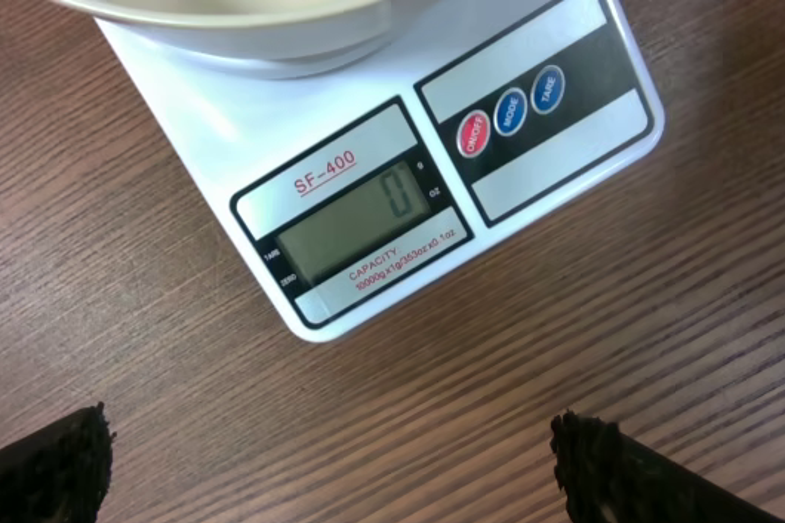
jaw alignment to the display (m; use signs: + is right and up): (0.01, 0.02)
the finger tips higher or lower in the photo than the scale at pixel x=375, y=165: lower
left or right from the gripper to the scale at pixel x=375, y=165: right
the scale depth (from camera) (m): 0.16
